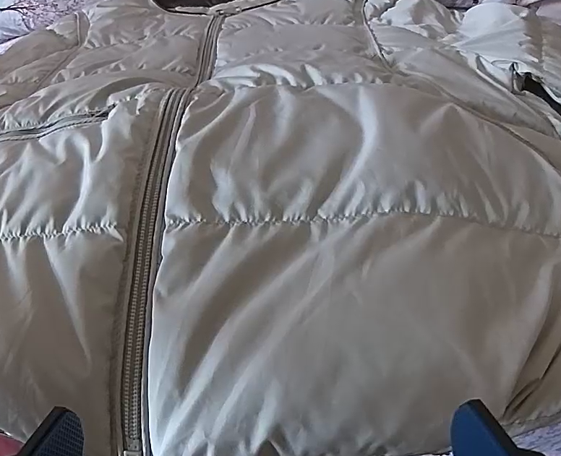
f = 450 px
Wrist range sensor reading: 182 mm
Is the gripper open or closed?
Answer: The gripper is open.
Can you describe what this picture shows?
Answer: A light beige-grey padded jacket with a long front zip is spread out flat on patterned fabric, with two dark gripper fingertips at the bottom corners of the view.
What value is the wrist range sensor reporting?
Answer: The wrist range sensor reads 182 mm.
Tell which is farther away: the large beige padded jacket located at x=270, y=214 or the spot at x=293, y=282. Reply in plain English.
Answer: Between the large beige padded jacket located at x=270, y=214 and the spot at x=293, y=282, the object deeper in the scene is the large beige padded jacket located at x=270, y=214.
